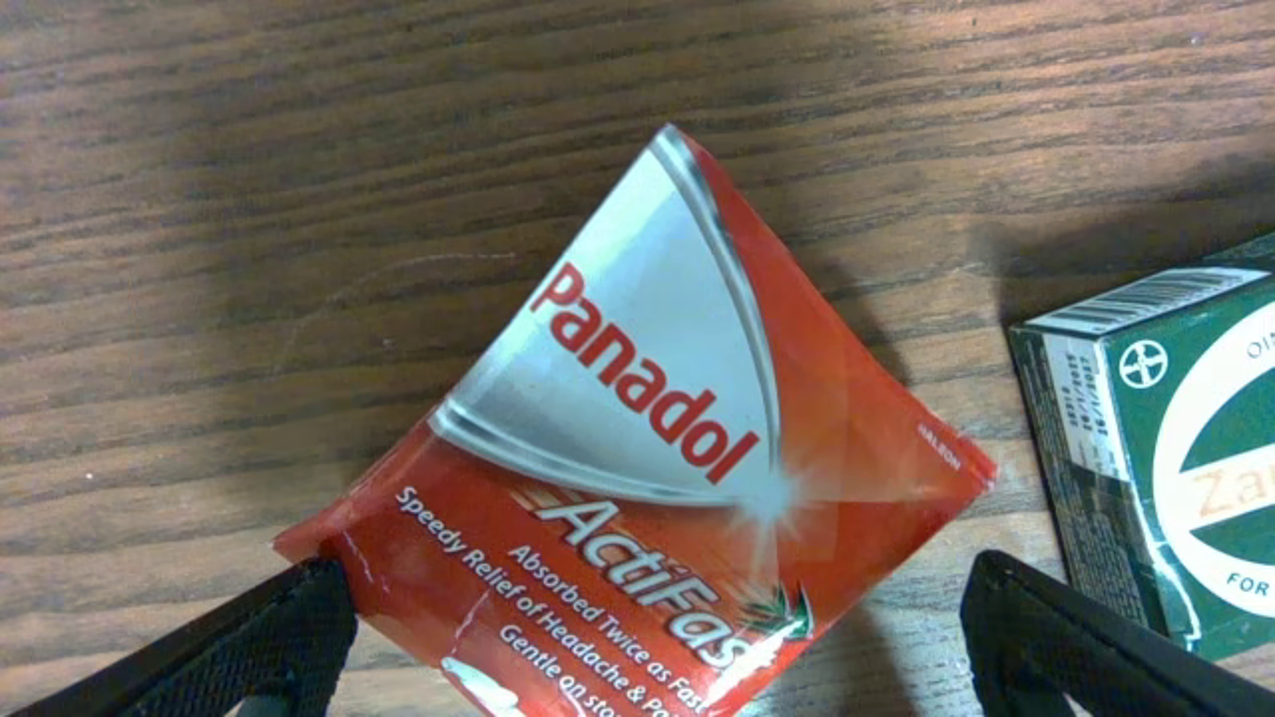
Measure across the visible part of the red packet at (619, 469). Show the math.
Real size ~ 6.3 cm
Edges: (491, 349), (806, 646)
Apparent size = sqrt((806 - 491)**2 + (646 - 349)**2) = 433 px
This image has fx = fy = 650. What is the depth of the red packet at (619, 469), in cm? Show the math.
Depth = focal length * real size / apparent size = 650 * 6.3 / 433 = 9.5 cm
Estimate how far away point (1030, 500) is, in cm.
13.2
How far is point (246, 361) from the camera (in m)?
0.121
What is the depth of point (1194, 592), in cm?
10.8
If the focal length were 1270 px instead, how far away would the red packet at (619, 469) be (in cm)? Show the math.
Depth = focal length * real size / apparent size = 1270 * 6.3 / 433 = 18.5 cm
